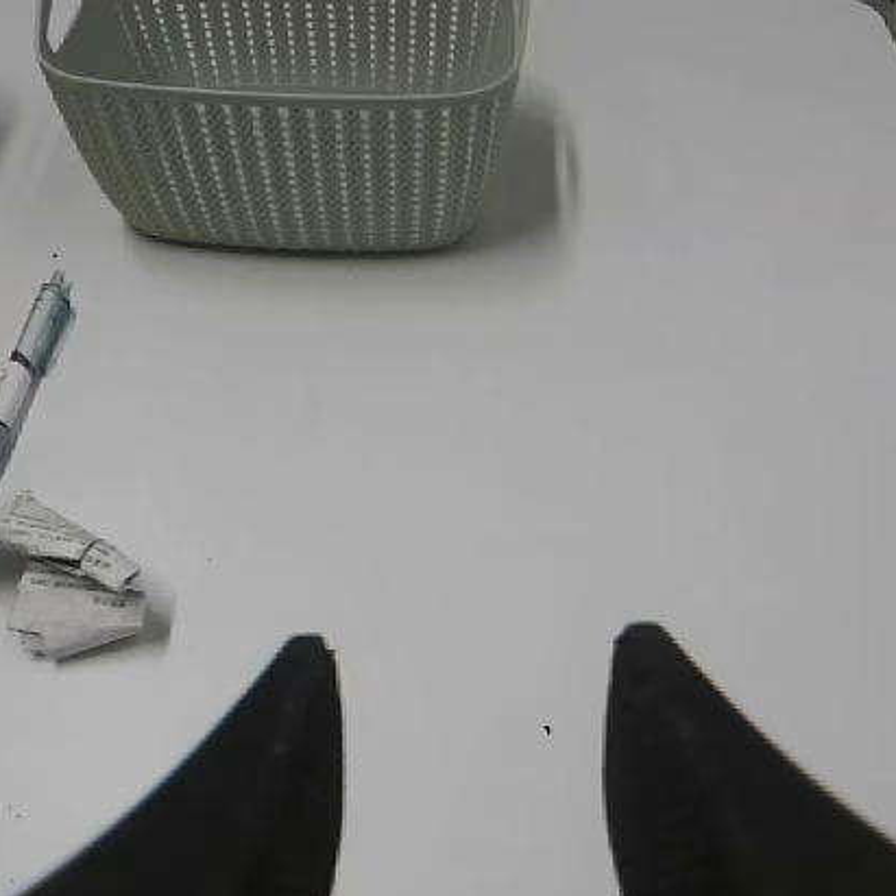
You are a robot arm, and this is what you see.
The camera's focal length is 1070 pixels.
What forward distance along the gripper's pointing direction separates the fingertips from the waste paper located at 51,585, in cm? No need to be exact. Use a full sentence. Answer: The forward offset of the waste paper located at 51,585 from the gripper's fingertips along the gripper's pointing direction is 23 centimetres.
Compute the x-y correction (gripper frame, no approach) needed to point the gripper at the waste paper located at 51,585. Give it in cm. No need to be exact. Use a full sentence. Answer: To center the waste paper located at 51,585 on the tool axis, the gripper moves 14 centimetres to the left and 11 centimetres down.
